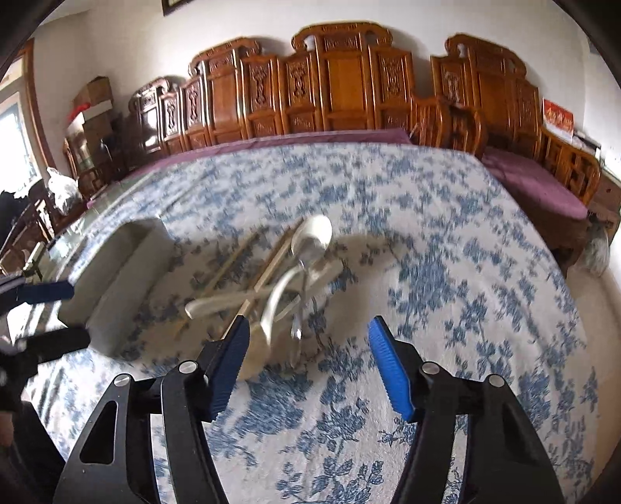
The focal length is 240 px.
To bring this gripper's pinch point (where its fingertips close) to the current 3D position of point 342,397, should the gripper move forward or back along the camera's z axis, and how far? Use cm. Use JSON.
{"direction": "forward", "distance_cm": 2.8}

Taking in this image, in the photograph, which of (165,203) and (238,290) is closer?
(238,290)

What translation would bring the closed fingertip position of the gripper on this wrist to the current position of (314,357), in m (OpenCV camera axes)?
(0.003, 0.042, 0.057)

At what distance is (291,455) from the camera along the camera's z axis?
0.13m

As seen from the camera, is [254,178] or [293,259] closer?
[293,259]

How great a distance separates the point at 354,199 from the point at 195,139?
1.40 metres

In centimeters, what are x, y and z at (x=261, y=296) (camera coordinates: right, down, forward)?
(-4.5, 3.3, 22.2)

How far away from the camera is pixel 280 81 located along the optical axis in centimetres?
99.9

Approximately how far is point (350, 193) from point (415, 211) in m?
0.11

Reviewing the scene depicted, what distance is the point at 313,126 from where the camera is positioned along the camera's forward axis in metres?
1.10

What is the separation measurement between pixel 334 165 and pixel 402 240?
0.856 feet

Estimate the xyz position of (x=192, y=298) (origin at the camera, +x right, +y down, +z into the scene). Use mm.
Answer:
(-133, 42, 248)

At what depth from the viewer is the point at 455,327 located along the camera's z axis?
182 millimetres

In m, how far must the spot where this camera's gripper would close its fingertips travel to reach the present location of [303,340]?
0.08

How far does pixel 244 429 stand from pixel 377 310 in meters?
0.15

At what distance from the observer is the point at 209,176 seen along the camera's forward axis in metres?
0.52

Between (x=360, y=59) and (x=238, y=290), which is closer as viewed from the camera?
(x=238, y=290)

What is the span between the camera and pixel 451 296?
207 millimetres

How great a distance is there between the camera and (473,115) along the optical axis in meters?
0.50

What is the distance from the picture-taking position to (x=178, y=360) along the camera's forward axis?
0.629ft

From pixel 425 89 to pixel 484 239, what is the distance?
3.579 ft

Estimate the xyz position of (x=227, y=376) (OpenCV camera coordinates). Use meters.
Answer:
(-0.031, 0.043, 0.079)

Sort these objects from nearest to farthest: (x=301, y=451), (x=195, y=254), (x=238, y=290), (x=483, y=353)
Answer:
(x=301, y=451), (x=483, y=353), (x=238, y=290), (x=195, y=254)

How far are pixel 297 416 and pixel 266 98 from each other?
1.37m

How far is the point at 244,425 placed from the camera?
0.483 ft

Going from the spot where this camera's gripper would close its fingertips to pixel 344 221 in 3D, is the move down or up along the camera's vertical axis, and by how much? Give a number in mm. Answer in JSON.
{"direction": "up", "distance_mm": 90}

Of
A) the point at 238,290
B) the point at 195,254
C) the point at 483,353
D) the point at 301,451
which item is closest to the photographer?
the point at 301,451
